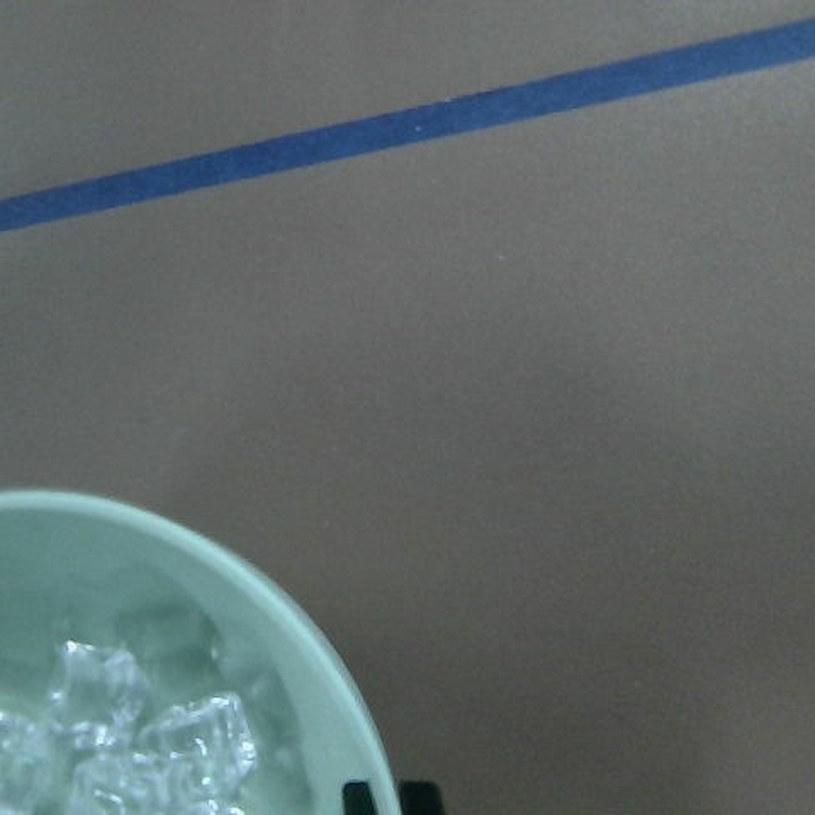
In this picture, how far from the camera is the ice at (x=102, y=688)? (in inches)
I'd say 7.8 in.
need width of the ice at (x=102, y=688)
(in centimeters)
About 2.4 cm across.
